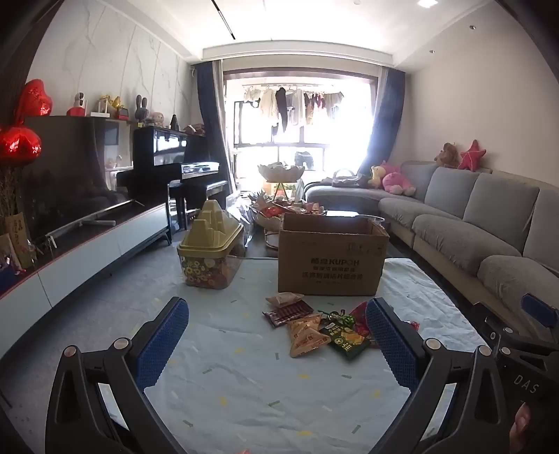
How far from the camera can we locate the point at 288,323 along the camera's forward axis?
0.370 m

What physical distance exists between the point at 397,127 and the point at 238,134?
3075mm

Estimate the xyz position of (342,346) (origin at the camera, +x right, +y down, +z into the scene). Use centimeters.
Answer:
(10.4, 17.4, 30.0)

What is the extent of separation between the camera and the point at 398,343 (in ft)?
0.229

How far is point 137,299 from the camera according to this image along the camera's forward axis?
3.398ft

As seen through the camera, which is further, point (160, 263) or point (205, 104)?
point (205, 104)

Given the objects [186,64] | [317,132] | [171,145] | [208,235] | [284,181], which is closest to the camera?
[208,235]

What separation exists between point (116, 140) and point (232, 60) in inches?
84.06

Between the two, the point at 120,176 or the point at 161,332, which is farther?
the point at 120,176

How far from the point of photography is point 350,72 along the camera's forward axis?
2.278 meters

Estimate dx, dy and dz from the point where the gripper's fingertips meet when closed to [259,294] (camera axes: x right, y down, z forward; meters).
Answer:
(-0.039, 0.093, 0.341)

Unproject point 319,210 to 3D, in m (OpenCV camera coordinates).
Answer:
(0.164, -0.107, 0.829)

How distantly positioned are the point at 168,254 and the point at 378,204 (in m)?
2.008

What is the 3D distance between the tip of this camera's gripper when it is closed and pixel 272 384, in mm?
212

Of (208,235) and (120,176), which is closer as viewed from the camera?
(208,235)

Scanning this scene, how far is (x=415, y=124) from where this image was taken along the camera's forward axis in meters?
2.285

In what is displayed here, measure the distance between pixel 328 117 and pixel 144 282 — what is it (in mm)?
3540

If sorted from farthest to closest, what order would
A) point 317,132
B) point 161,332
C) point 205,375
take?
point 317,132 > point 205,375 > point 161,332

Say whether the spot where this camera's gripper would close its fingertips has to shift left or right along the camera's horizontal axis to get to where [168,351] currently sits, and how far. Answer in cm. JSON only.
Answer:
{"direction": "left", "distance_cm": 4.9}

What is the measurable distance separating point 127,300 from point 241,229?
97.3 cm

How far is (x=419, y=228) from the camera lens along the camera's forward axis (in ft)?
4.009

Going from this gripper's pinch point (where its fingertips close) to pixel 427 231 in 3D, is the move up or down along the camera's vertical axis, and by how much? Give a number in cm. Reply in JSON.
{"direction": "up", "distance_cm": 7.6}

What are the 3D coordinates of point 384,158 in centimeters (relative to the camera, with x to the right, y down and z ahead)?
(153.6, -113.6, 264.6)

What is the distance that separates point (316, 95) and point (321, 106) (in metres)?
0.224

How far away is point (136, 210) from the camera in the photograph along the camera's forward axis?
1.423 metres

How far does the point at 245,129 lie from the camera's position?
4.045 metres

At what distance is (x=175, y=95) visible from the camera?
83.57 inches
